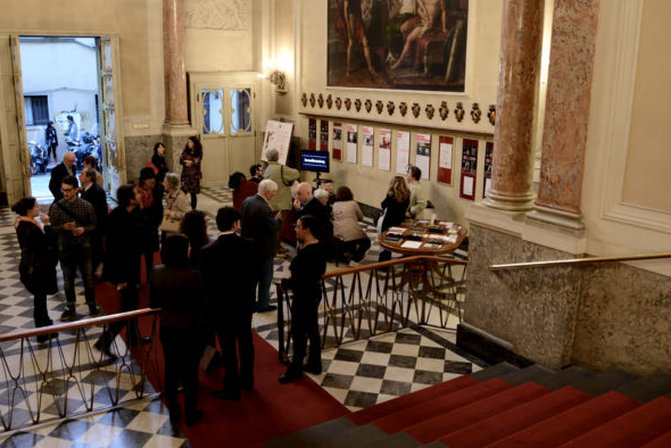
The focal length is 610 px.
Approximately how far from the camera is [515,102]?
537cm

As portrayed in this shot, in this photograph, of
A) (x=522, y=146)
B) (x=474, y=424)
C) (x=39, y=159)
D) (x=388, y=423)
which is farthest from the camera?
(x=39, y=159)

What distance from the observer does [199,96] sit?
14662 mm

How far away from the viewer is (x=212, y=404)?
17.1 feet

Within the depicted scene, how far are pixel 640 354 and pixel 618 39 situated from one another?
228 cm

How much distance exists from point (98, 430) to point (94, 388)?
2.43ft

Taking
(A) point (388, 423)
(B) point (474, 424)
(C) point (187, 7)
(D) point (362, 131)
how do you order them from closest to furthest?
(B) point (474, 424), (A) point (388, 423), (D) point (362, 131), (C) point (187, 7)

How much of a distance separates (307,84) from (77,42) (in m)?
10.7

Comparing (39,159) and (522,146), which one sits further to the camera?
(39,159)

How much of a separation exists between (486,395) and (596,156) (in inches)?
78.7

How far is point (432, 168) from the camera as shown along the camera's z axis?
34.1ft

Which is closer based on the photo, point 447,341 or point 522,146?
point 522,146

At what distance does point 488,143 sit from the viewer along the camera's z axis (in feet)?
30.3

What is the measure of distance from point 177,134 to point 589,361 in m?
11.3

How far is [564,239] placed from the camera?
15.8ft

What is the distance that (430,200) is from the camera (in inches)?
411

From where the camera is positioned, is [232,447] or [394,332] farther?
[394,332]

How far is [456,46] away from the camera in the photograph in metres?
9.50

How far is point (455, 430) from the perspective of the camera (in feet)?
13.3

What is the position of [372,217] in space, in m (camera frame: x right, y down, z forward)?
(0.72, -0.12, 12.01)

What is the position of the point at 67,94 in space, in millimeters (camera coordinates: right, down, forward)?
(-9102, -4386, 20346)

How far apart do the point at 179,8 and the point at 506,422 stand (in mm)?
12510

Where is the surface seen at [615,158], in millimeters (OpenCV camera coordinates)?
(2046, -479, 4517)
